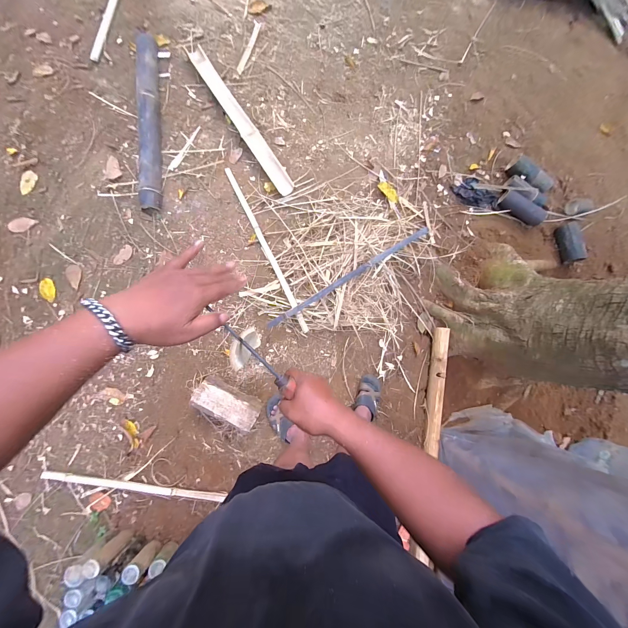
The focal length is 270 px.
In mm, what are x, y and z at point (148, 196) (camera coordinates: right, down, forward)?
(-777, -552, 1266)

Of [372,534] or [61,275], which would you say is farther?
[61,275]

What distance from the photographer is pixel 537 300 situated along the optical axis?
1.041 meters

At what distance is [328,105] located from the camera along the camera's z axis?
4.691 ft

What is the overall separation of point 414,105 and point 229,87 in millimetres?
999

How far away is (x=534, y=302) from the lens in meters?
1.043

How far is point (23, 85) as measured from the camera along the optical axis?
1295 mm

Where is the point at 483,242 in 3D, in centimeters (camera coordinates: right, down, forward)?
(97.4, -40.9, 154.9)

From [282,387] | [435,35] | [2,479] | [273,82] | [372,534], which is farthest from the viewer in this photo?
[435,35]

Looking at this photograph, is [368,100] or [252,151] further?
[368,100]

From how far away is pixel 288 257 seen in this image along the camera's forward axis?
1287mm

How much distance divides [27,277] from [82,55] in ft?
3.731

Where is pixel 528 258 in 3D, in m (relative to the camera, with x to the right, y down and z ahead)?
(1.220, -0.313, 1.530)

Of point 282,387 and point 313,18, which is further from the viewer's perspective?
point 313,18

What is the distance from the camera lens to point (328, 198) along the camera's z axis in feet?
4.481

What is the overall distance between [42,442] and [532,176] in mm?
2691

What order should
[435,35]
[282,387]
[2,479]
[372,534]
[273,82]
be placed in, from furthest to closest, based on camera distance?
[435,35]
[273,82]
[2,479]
[282,387]
[372,534]

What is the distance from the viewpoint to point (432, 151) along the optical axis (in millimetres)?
1504

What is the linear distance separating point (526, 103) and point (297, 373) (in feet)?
7.250

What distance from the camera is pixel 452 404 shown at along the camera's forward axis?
146.4 cm

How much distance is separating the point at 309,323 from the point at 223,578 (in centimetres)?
105.5

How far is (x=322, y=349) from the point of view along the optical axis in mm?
1279

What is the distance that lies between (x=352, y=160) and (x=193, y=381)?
1.348m
